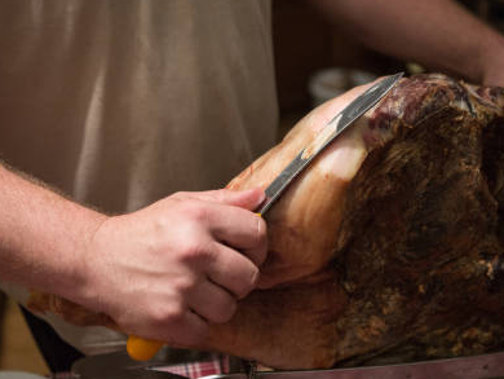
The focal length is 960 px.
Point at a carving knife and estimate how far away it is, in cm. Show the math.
Location: (291, 173)
Edge pixels: (131, 355), (399, 73)
Apparent span = √((399 - 131)² + (355 - 73)²) = 389 px
Physical span ≈ 28.3 cm
Distance = focal length · physical span / apparent span = 960 · 28.3 / 389 = 69.8 cm
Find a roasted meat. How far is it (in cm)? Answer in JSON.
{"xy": [406, 230], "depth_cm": 75.6}
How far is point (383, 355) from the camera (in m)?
0.794
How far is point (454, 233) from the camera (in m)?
0.761
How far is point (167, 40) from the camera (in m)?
0.838
